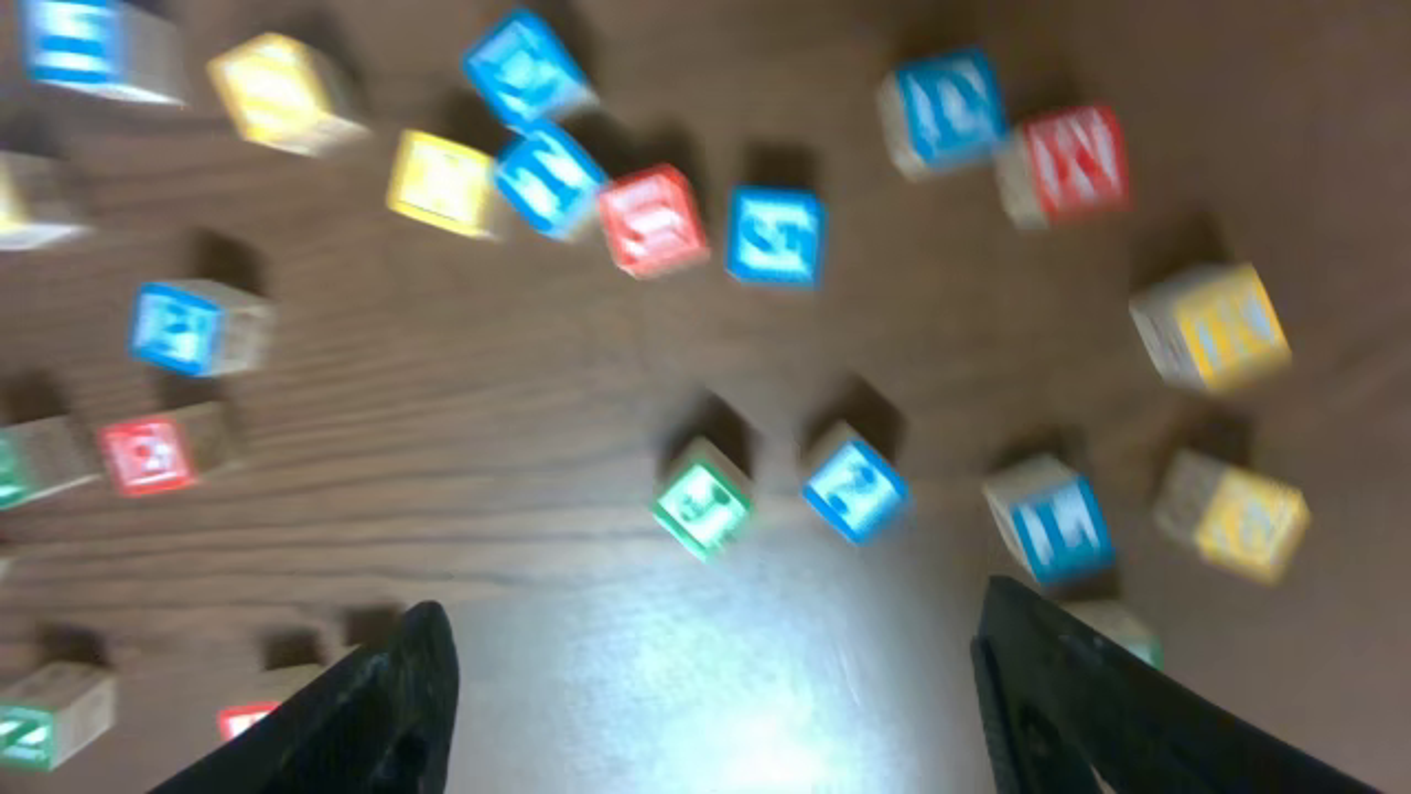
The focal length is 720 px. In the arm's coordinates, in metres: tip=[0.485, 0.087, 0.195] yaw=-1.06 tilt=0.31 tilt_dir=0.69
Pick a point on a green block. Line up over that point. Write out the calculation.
Green block: at (702, 508)
Going straight down, the gripper lands at: (729, 417)
Offset right in the image ~ -0.010 m
Offset up in the image ~ -0.030 m
Image right, in the arm's axes = (cos(yaw), sin(yaw)) = (cos(-1.06), sin(-1.06)) = (0.489, -0.872)
Image up, in the arm's axes = (-sin(yaw), cos(yaw)) = (0.872, 0.489)
Move = offset right * image right + offset up * image up = -0.010 * (0.489, -0.872) + (-0.030) * (0.872, 0.489) = (-0.031, -0.006) m
Target = tip + move = (0.485, 0.087) + (-0.031, -0.006) = (0.454, 0.081) m
Distance to move = sqrt((-0.031)**2 + (-0.006)**2) = 0.032 m
Lined up already (within 0.02 m)? 0.032 >= 0.02, so no
